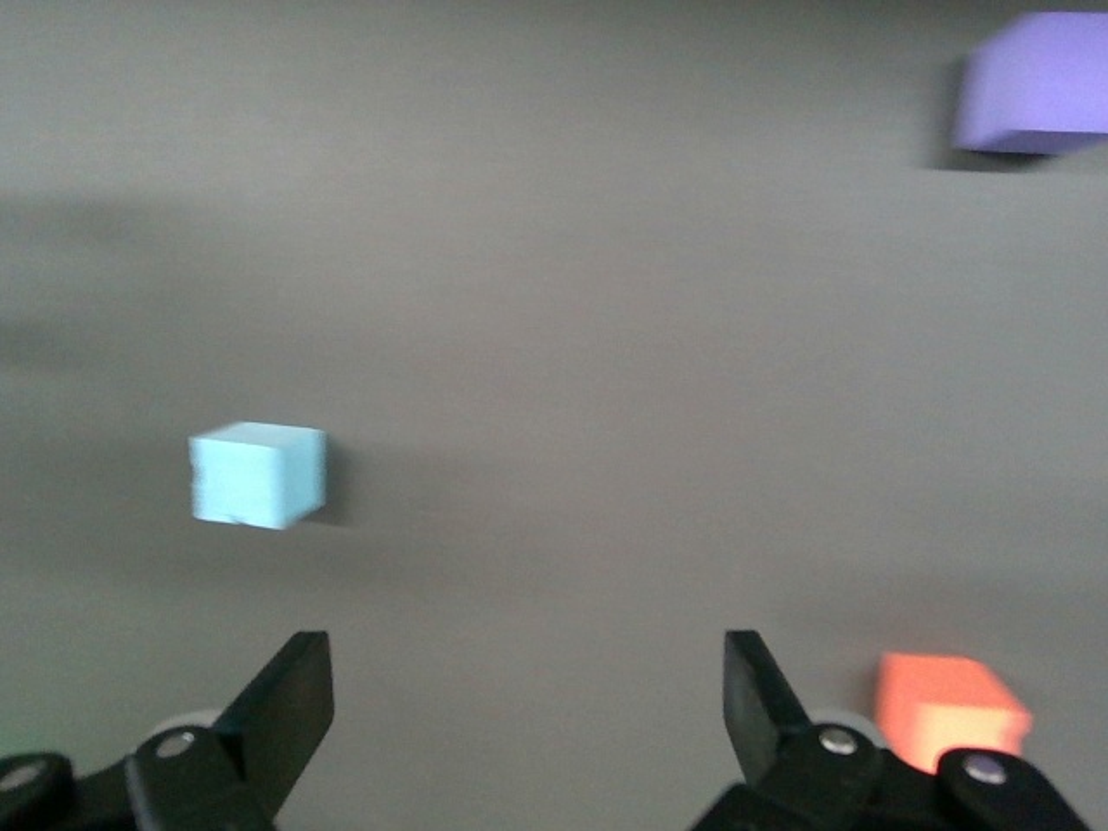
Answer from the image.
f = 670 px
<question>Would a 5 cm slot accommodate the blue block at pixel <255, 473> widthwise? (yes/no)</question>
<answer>no</answer>
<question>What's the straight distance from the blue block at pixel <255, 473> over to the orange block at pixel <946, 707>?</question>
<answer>48.2 cm or so.</answer>
